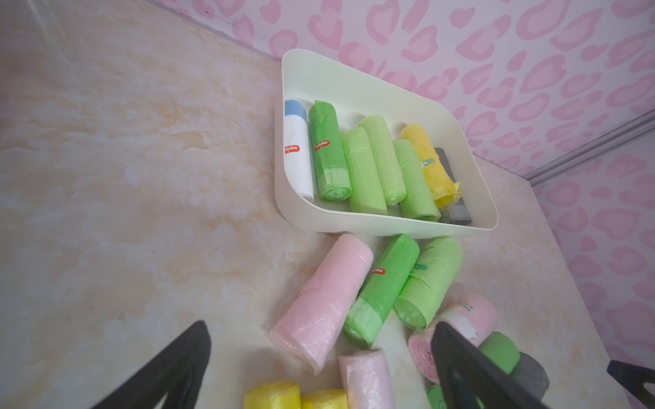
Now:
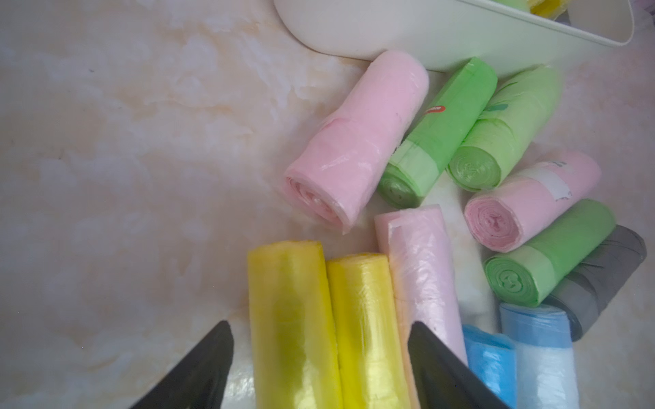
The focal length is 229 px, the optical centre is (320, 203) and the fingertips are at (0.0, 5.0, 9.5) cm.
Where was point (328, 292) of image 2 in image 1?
out of view
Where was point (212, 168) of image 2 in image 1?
[222, 320]
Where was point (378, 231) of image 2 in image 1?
[341, 370]
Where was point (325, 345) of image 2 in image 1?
out of view
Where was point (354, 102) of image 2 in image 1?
[324, 274]
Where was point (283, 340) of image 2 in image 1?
out of view
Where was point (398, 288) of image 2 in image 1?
out of view
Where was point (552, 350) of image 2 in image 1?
out of view
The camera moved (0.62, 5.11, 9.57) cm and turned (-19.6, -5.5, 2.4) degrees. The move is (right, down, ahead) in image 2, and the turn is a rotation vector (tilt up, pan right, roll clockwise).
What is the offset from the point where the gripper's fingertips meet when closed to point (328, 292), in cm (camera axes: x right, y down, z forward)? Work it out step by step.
In image 1: out of view, so can't triangulate
Depth ≈ 13.7 cm
Right of the camera ≈ 0.5 cm
Down from the camera ≈ 5.0 cm
From the fingertips = (right, down, depth) − fingertips = (0.5, 5.0, 13.7) − (0.0, 5.0, 9.5) = (0.5, 0.0, 4.2) cm
If I closed now, would that point be between the fingertips? no
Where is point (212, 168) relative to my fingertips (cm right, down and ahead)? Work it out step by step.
In image 1: (222, 320)
Lens distortion: small, but non-square pixels can throw off triangulation
Depth ≈ 16.1 cm
Right of the camera ≈ -7.6 cm
Down from the camera ≈ -2.3 cm
From the fingertips = (right, down, depth) − fingertips = (-7.6, -2.3, 16.1) − (0.0, 5.0, 9.5) = (-7.6, -7.3, 6.6) cm
If I closed now, would that point be between the fingertips? no
